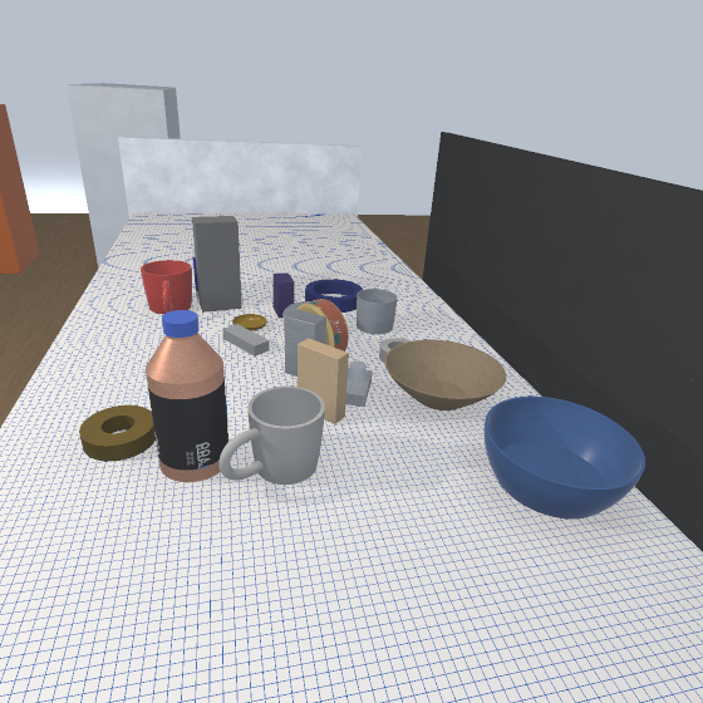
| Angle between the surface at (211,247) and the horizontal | 90° |
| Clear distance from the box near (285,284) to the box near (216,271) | 5 cm |
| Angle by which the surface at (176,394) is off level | 90° |
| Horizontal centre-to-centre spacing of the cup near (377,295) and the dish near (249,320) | 20 cm |
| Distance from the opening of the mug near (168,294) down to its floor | 6 cm |
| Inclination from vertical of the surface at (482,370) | 43° |
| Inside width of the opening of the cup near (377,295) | 6 cm |
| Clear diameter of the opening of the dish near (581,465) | 14 cm |
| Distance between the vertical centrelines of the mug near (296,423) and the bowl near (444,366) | 23 cm |
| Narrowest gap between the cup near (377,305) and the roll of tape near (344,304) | 4 cm |
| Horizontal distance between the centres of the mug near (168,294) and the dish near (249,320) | 16 cm |
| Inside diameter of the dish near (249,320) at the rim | 5 cm |
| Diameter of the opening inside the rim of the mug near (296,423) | 7 cm |
